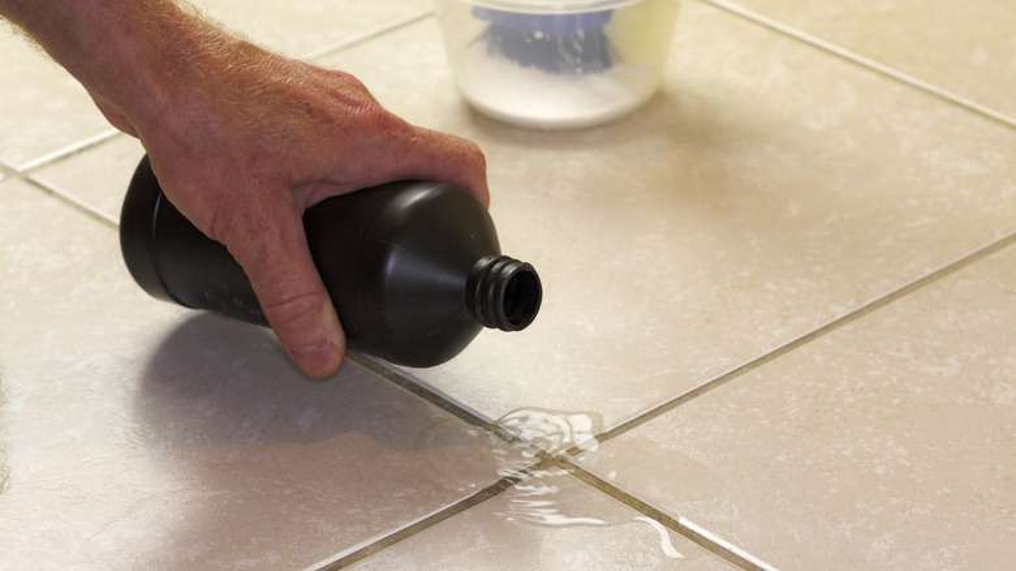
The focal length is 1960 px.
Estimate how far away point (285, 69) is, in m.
0.845
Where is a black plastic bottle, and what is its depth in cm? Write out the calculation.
Location: (362, 262)
Edges: (120, 243), (538, 286)
Apparent size = sqrt((538 - 120)^2 + (286 - 243)^2) = 420 px
Physical size: about 17.5 cm
Distance from the camera = focal length * physical size / apparent size = 1960 * 17.5 / 420 = 81.7 cm
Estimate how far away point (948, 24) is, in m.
1.195
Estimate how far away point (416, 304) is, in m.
0.804
